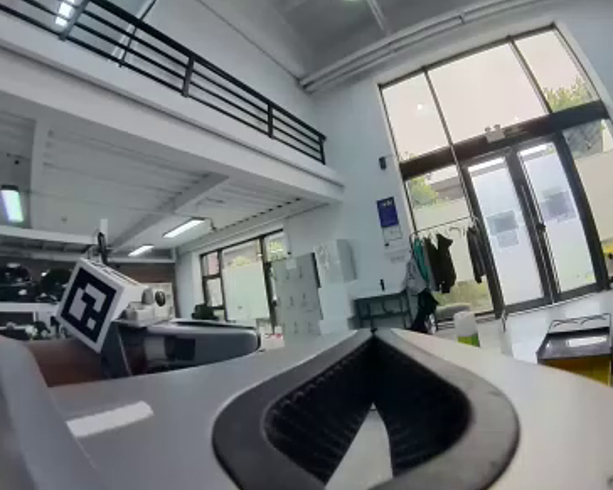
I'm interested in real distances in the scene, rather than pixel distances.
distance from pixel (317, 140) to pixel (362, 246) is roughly 2.05 m
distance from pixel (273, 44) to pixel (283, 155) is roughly 2.26 m
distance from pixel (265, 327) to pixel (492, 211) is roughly 4.79 m
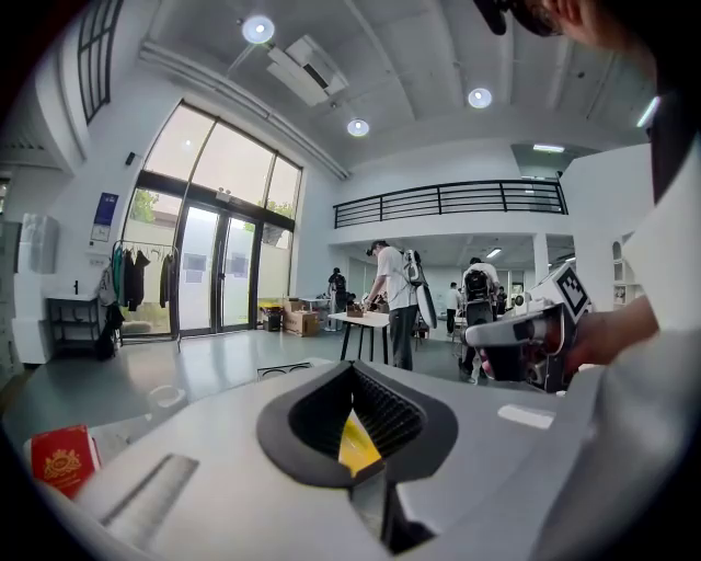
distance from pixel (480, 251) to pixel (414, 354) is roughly 4.19 m
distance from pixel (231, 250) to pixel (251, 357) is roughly 2.11 m
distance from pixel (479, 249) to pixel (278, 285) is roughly 5.80 m
